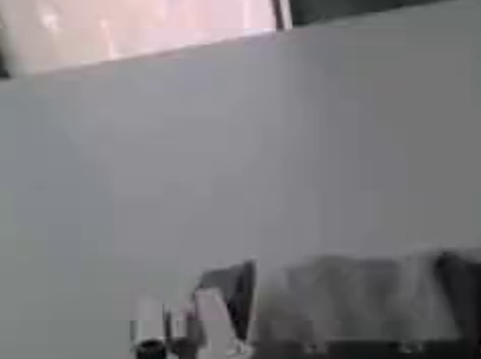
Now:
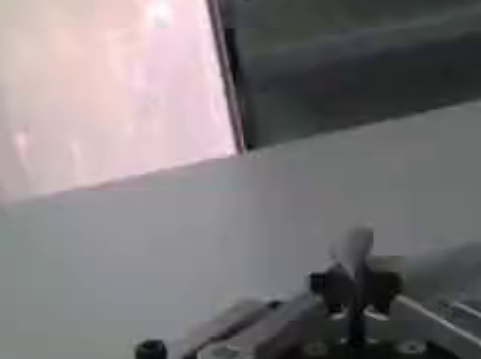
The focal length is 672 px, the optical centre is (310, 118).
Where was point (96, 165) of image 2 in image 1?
[125, 44]
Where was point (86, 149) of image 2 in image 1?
[115, 26]
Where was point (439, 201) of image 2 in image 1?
out of view
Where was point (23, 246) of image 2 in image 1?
[30, 133]
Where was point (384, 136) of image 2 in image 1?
out of view
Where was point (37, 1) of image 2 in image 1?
out of view
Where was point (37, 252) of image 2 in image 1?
[47, 142]
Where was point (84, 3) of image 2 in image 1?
out of view
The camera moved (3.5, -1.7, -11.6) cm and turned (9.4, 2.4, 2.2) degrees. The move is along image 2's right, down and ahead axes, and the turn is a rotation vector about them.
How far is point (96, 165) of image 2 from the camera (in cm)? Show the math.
Same point in image 1: (125, 44)
Lens distortion: small
With the camera's turn undone = (125, 44) rotated by (-9.4, -2.4, -2.2) degrees = (94, 162)
Disparity in y = 162 - 165 = -3 px, too small to triangulate
Depth by eye: about 172.9 cm
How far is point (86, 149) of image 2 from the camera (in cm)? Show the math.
Same point in image 1: (115, 26)
Lens distortion: small
With the camera's turn undone = (115, 26) rotated by (-9.4, -2.4, -2.2) degrees = (84, 144)
Disparity in y = 144 - 149 = -5 px, too small to triangulate
Depth by eye: about 171.1 cm
